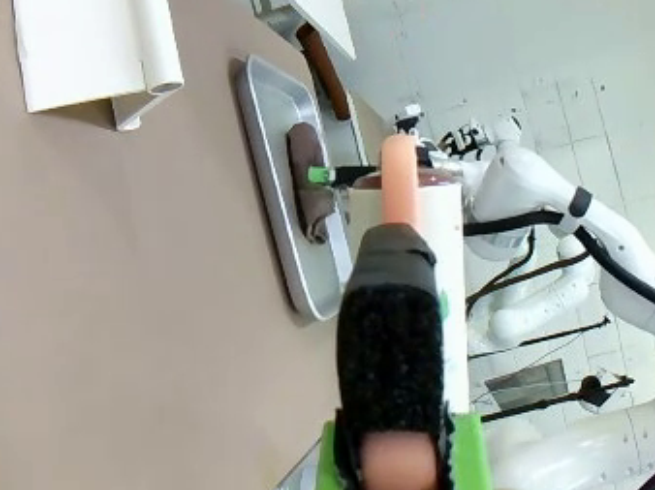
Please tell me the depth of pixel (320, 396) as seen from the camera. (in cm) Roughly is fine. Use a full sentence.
The estimated depth of pixel (320, 396) from the camera is 90 cm.
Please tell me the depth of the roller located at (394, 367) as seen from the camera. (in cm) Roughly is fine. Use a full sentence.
The estimated depth of the roller located at (394, 367) from the camera is 10 cm.
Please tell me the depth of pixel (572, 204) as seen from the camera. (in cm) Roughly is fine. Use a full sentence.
The estimated depth of pixel (572, 204) from the camera is 91 cm.
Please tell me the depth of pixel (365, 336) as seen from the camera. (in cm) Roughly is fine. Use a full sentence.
The estimated depth of pixel (365, 336) from the camera is 10 cm.
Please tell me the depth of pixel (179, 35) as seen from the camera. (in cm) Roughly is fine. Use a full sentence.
The estimated depth of pixel (179, 35) from the camera is 74 cm.
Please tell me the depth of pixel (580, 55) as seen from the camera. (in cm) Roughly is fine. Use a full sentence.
The estimated depth of pixel (580, 55) from the camera is 382 cm.
